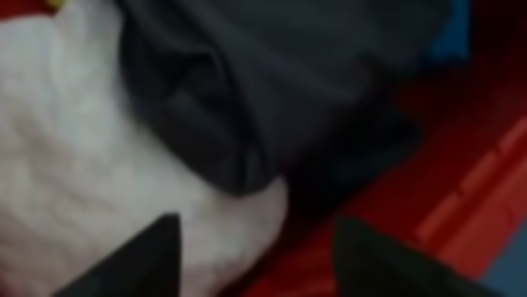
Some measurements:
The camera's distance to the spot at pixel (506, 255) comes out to 48.4 centimetres.
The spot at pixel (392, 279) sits 7.8 centimetres from the camera.
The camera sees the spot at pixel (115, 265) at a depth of 7.3 centimetres.
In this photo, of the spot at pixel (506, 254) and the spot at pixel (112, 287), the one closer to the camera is the spot at pixel (112, 287).
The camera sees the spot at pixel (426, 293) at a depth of 6.9 centimetres.
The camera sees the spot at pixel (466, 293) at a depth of 6.9 centimetres.
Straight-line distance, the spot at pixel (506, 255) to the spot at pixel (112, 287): 51.0 centimetres.
